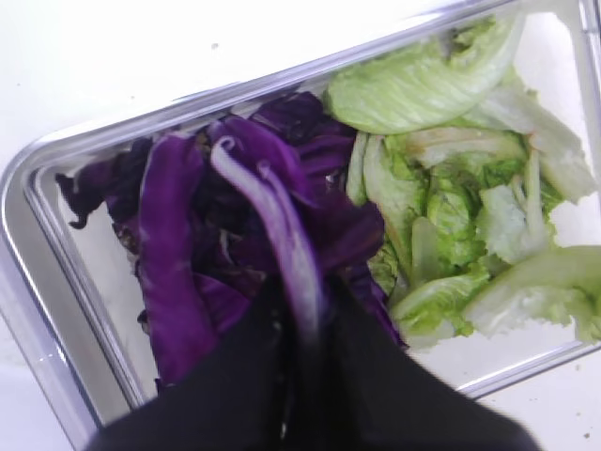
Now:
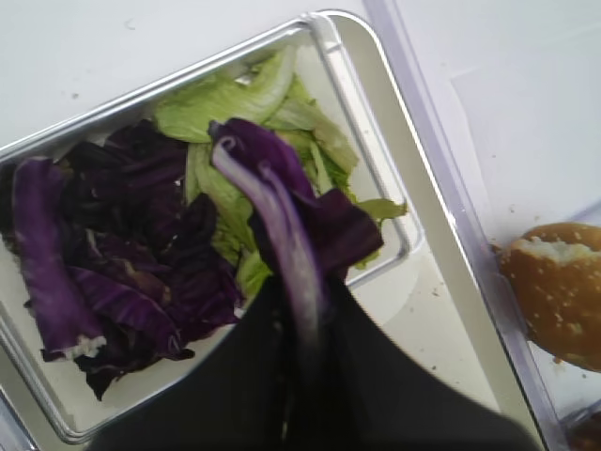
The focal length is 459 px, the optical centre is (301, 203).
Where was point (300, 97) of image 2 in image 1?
[515, 85]
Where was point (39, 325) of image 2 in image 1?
[154, 345]
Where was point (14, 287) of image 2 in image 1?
[117, 282]
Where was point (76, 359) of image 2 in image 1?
hidden
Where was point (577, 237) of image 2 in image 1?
out of view
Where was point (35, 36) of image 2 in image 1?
out of view
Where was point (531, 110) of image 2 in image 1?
out of view
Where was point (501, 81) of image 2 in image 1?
out of view
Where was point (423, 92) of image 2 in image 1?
out of view
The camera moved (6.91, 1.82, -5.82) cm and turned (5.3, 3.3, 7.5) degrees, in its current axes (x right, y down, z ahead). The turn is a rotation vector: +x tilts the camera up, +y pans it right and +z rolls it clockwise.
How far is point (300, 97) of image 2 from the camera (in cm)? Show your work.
In image 1: (515, 85)
Lens distortion: small
With the camera's turn undone = (515, 85) rotated by (-5.3, -3.3, -7.5) degrees = (466, 108)
Parallax in x = 466 − 300 = 166 px
Pixels from centre = 466 − 301 = 165 px
Depth = (focal length × move right − pixels from centre × move ahead) / parallax = (459 × 6.91 − 165 × (-5.82)) / 166 = (3171.69 − (-960.3)) / 166 = 4131.99 / 166 = 24.9 cm
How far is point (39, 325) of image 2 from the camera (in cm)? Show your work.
In image 1: (154, 345)
Lens distortion: small
With the camera's turn undone = (154, 345) rotated by (-5.3, -3.3, -7.5) degrees = (142, 417)
Parallax in x = 142 − 39 = 103 px
Pixels from centre = 142 − 301 = -159 px
Depth = (focal length × move right − pixels from centre × move ahead) / parallax = (459 × 6.91 − (-159) × (-5.82)) / 103 = (3171.69 − 925.38) / 103 = 2246.31 / 103 = 21.8 cm
